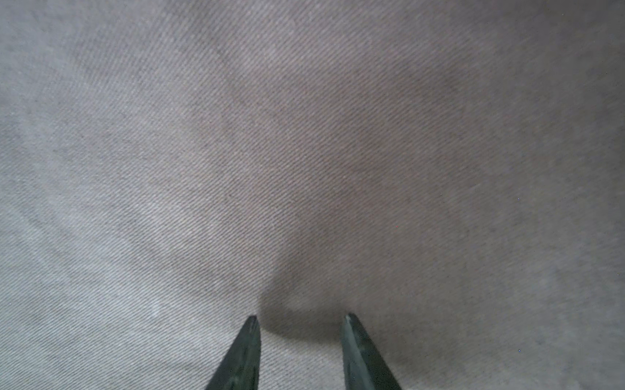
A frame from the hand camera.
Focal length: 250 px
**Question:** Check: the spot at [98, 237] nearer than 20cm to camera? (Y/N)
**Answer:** Y.

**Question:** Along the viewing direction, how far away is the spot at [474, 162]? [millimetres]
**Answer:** 83

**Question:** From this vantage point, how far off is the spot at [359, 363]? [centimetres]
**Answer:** 7.1

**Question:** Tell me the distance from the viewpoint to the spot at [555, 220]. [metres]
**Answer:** 0.084

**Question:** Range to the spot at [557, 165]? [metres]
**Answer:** 0.081

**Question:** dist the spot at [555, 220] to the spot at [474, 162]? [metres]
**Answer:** 0.032

